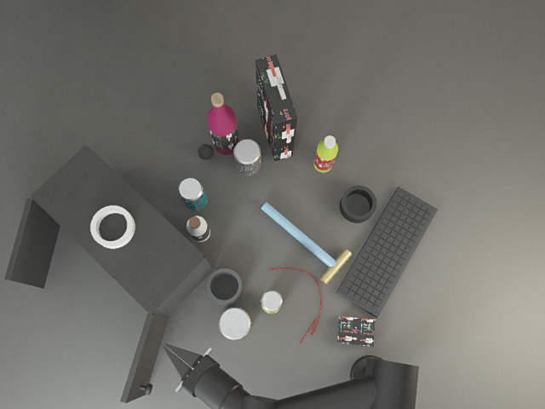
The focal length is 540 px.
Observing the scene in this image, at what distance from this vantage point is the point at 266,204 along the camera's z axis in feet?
5.007

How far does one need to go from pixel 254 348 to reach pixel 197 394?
1.376ft

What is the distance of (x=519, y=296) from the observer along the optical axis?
1.491 meters

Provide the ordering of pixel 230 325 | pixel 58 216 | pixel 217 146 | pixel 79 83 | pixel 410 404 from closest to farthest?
pixel 410 404, pixel 58 216, pixel 230 325, pixel 217 146, pixel 79 83

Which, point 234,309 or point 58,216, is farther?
point 234,309

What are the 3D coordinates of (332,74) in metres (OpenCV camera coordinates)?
(0.185, -0.400, 1.656)

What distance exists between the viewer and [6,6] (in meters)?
1.706

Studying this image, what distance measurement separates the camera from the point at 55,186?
1345mm

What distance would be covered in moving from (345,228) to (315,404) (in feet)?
2.166

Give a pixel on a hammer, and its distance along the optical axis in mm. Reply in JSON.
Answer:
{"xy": [310, 244], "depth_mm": 1497}

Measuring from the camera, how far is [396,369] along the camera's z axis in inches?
36.41

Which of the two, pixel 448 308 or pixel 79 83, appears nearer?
pixel 448 308

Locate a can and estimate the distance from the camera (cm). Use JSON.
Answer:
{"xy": [234, 323], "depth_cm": 143.3}

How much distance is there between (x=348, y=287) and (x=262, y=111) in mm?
547

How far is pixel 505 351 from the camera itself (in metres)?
1.454

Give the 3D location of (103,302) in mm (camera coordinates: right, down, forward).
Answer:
(-465, 268, 1478)

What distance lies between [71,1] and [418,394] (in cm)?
157.0

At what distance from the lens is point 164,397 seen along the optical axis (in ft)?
4.651

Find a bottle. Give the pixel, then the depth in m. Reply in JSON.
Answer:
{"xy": [198, 228], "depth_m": 1.411}

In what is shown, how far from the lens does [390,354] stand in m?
1.449
